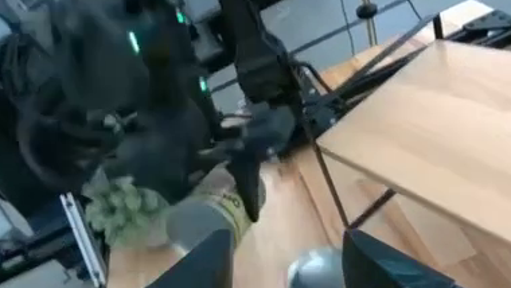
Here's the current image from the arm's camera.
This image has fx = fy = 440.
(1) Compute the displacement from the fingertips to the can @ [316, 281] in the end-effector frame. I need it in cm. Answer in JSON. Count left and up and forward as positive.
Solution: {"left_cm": -4.7, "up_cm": -18.1, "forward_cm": 24.3}
